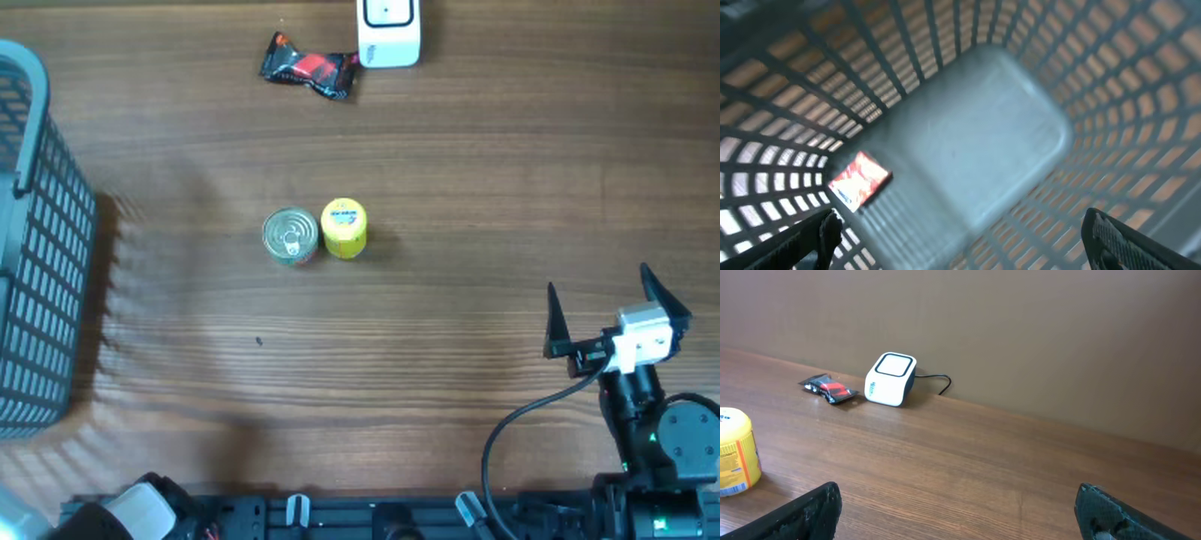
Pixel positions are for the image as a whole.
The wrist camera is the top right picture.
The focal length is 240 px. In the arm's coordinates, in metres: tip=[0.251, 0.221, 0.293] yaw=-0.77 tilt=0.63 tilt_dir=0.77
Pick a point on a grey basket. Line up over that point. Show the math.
Grey basket: at (968, 135)
Going straight down, the gripper lands at: (956, 189)
Error right in the image ≈ 0.018 m
Error up in the image ≈ 0.085 m
Image right, in the arm's axes = (cos(yaw), sin(yaw)) = (cos(-0.77), sin(-0.77)) = (0.718, -0.696)
Image up, in the arm's axes = (-sin(yaw), cos(yaw)) = (0.696, 0.718)
Move = error right · image right + error up · image up = 0.018 · (0.718, -0.696) + 0.085 · (0.696, 0.718) = (0.072, 0.049) m
Target = tip + move = (0.251, 0.221) + (0.072, 0.049) = (0.323, 0.270) m
Distance to move = √(0.072² + 0.049²) = 0.087 m
Lined up to begin with (within 0.02 m)? 0.087 ≥ 0.02, so no
